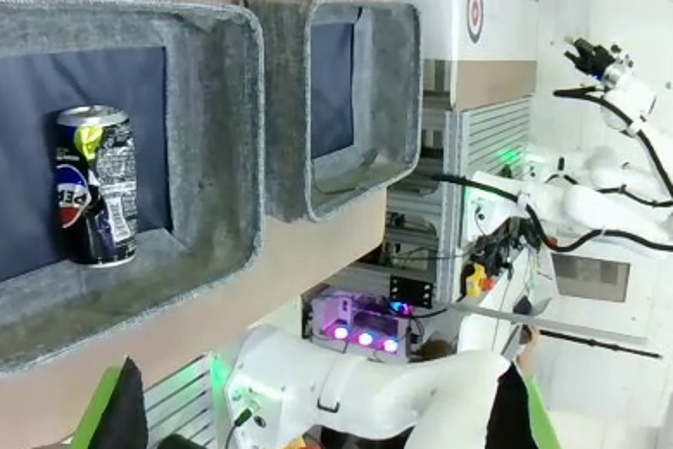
What's the real length of the dark can, longest dimension?

roughly 4.5 inches

Give me the width of the dark can, please.

roughly 2.3 inches

